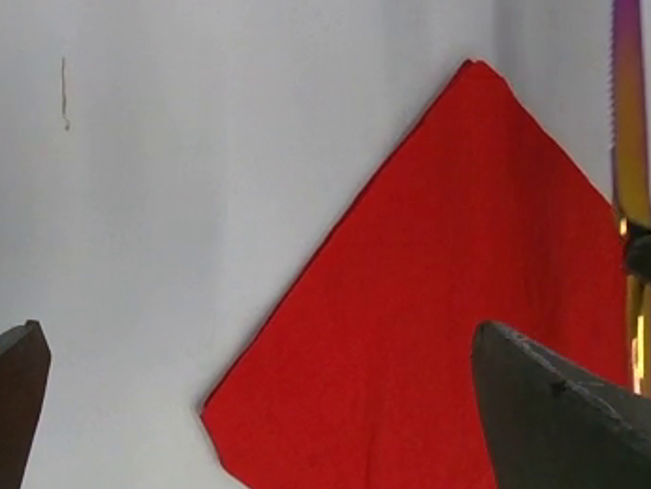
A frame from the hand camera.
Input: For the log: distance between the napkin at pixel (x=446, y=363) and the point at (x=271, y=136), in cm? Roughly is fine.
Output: approx. 12 centimetres
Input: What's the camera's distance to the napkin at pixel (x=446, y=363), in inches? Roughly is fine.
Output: approx. 12 inches
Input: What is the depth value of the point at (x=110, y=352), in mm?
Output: approx. 257 millimetres
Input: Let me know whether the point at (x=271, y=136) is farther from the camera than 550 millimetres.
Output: no
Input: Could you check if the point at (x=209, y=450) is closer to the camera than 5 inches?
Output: no
